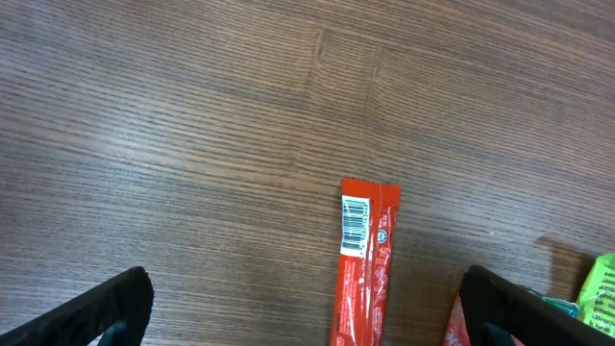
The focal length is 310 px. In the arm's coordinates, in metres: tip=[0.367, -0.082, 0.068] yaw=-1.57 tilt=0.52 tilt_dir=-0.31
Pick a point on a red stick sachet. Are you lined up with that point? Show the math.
Red stick sachet: at (365, 269)
Going straight down, the gripper lands at: (281, 239)
Gap right in the image ~ 0.046 m
Gap up in the image ~ -0.016 m
Image right, in the arm's axes = (cos(yaw), sin(yaw)) = (cos(-1.57), sin(-1.57)) = (0.001, -1.000)
Image up, in the arm's axes = (-sin(yaw), cos(yaw)) = (1.000, 0.001)
Move = gap right * image right + gap up * image up = 0.046 * (0.001, -1.000) + (-0.016) * (1.000, 0.001) = (-0.016, -0.046) m
Target = tip + move = (0.367, -0.082) + (-0.016, -0.046) = (0.351, -0.128) m
Distance to move = sqrt((-0.016)**2 + (-0.046)**2) = 0.049 m
Lined up (within 0.02 m)? 0.049 >= 0.02, so no
